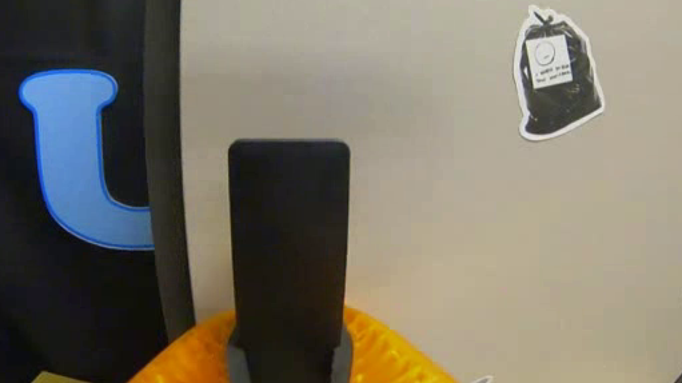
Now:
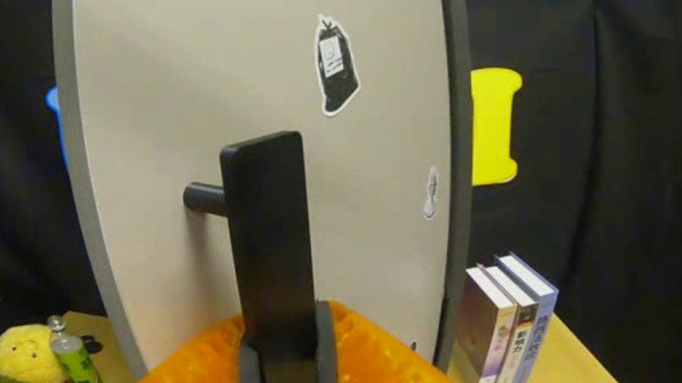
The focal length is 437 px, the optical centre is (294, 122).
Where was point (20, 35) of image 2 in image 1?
[2, 0]
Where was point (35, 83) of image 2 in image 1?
[6, 63]
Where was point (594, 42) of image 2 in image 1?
hidden
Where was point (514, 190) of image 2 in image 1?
hidden
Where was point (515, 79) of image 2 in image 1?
hidden
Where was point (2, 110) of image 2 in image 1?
out of view
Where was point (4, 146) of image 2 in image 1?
out of view
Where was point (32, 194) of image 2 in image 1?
out of view
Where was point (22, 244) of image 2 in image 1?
out of view
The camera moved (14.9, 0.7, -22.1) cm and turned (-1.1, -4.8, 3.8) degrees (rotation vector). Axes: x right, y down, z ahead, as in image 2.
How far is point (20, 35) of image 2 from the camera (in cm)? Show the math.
In image 1: (2, 0)
Lens distortion: too large to triangulate
Estimated depth ≈ 78.9 cm
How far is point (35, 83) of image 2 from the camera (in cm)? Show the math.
In image 1: (6, 63)
Lens distortion: too large to triangulate
Estimated depth ≈ 80.2 cm
